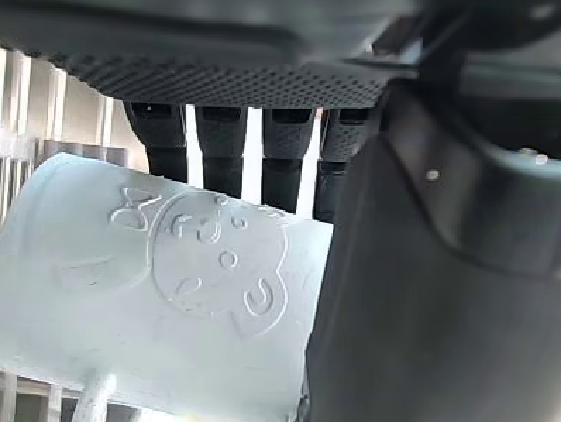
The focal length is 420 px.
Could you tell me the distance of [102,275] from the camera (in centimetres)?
10.3

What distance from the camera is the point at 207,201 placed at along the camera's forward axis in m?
0.117

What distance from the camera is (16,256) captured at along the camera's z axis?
0.335ft

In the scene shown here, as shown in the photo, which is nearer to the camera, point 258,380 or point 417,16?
point 417,16

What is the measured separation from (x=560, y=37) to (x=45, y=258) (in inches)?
4.30

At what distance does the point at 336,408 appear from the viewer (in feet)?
0.212

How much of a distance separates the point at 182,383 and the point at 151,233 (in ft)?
0.127

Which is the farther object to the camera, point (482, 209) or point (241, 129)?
point (241, 129)

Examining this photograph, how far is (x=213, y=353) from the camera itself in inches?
4.00

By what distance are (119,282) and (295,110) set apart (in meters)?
0.066

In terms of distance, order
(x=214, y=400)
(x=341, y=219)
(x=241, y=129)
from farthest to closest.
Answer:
(x=241, y=129), (x=214, y=400), (x=341, y=219)

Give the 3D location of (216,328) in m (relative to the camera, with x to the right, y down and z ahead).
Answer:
(-0.016, 0.029, 0.103)

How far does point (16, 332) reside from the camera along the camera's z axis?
0.100 m

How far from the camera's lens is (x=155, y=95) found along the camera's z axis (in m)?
0.084

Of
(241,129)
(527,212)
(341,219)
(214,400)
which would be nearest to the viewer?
(527,212)

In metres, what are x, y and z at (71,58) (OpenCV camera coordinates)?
(-0.034, -0.024, 0.067)

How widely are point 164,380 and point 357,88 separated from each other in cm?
8.0

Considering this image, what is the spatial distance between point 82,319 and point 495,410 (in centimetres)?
9.1

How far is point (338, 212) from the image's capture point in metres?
0.066

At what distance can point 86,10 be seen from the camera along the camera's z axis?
4.9cm

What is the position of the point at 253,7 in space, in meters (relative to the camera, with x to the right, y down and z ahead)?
(-0.003, -0.022, 0.047)

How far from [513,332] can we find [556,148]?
2.3cm
